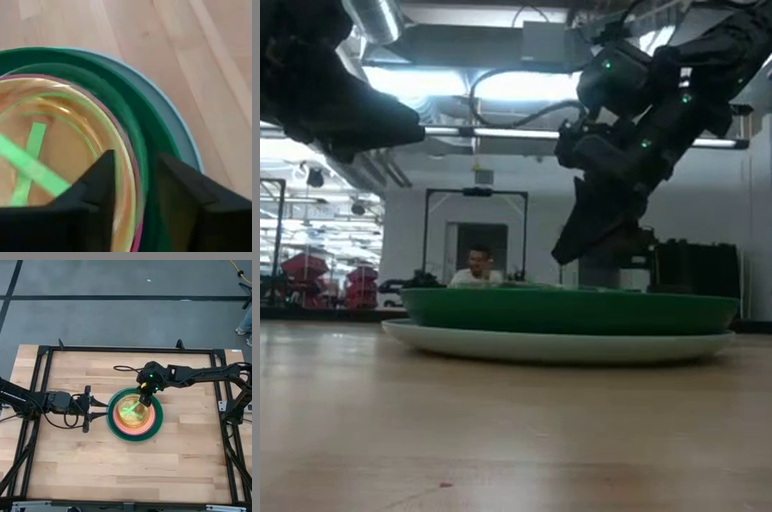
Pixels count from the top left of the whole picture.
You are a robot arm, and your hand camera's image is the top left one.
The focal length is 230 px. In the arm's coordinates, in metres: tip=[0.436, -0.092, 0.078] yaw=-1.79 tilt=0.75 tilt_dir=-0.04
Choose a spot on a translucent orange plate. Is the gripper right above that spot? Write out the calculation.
Translucent orange plate: pixel (27, 161)
Where the gripper would land: (138, 176)
Error right in the picture ~ -0.085 m
Error up in the picture ~ 0.016 m
Picture right, in the arm's axes = (cos(yaw), sin(yaw)) = (cos(-1.79), sin(-1.79)) = (-0.217, -0.976)
Picture up, in the arm's axes = (-sin(yaw), cos(yaw)) = (0.976, -0.217)
Move = error right * picture right + error up * picture up = -0.085 * (-0.217, -0.976) + 0.016 * (0.976, -0.217) = (0.034, 0.079) m
Goal = tip + move = (0.436, -0.092) + (0.034, 0.079) = (0.470, -0.013) m
Distance to move = sqrt(0.034**2 + 0.079**2) = 0.086 m
Lined up (within 0.02 m)? 0.086 >= 0.02, so no
